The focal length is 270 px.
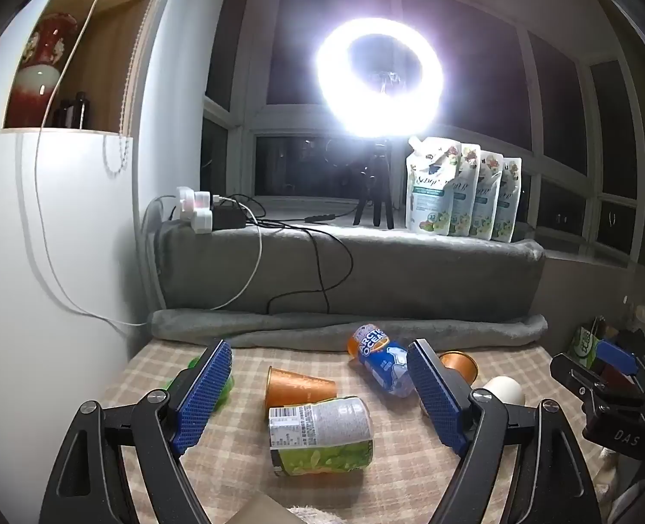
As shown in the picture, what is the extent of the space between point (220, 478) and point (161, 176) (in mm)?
589

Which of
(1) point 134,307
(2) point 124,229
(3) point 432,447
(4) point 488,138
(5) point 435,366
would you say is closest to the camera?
(5) point 435,366

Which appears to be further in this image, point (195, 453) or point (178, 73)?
point (178, 73)

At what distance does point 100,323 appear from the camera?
13.03 inches

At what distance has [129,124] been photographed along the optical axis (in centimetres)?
36.1

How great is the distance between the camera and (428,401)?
3.34 inches

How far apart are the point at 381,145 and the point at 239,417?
21.57 inches

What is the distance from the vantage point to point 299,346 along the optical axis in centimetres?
44.3

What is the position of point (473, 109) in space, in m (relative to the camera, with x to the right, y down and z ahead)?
(0.777, -0.793, 1.039)

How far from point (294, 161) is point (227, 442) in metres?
1.160

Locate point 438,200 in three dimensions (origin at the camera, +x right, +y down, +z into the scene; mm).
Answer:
(254, -135, 532)

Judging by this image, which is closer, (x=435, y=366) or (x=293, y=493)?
(x=435, y=366)

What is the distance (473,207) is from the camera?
1.800ft

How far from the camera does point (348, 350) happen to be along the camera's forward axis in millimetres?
424

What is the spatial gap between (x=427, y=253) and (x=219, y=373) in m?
0.425

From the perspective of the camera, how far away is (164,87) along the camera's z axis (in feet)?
1.403

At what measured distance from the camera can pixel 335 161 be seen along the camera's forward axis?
117.7 centimetres

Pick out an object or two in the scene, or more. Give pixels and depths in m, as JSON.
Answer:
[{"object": "white cup", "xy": [503, 390], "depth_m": 0.244}, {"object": "green-labelled can", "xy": [320, 435], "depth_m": 0.203}, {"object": "blue bottle", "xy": [381, 360], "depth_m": 0.350}]
